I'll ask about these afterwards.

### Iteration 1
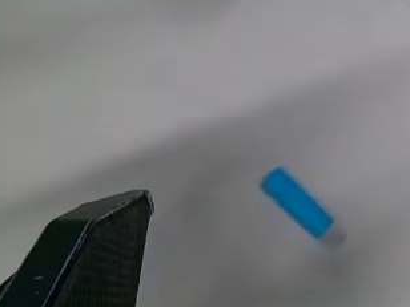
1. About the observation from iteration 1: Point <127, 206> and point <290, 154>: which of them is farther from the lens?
point <290, 154>
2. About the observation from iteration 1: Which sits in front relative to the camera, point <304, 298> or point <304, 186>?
point <304, 298>

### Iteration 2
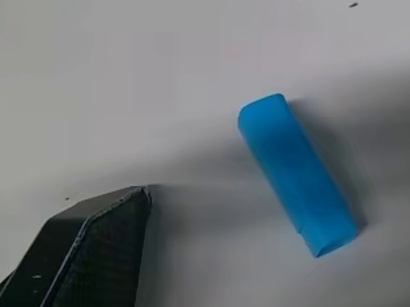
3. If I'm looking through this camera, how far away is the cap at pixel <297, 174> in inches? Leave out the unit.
4.0
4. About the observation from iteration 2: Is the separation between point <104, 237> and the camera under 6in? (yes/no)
yes
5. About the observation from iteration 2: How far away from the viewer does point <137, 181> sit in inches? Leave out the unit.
4.3

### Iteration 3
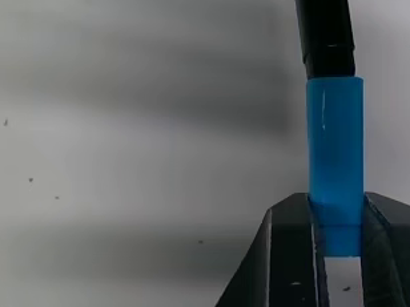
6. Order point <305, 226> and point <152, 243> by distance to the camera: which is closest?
point <305, 226>
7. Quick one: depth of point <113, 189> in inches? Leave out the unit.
5.5
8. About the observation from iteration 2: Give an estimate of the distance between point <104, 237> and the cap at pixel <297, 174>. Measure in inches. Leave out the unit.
1.6
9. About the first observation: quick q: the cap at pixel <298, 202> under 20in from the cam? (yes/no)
yes
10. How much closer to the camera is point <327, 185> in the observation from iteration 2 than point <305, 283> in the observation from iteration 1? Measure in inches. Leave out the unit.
4.0
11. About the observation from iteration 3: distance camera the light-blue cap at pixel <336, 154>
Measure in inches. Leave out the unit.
3.6
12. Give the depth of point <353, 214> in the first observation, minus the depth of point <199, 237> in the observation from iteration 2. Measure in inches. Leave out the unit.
4.9
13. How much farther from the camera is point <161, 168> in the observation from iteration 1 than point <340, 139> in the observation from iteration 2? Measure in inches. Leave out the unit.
4.6
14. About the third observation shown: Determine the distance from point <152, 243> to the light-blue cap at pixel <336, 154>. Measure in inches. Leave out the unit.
2.5
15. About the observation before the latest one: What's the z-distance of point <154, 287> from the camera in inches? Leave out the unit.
4.0
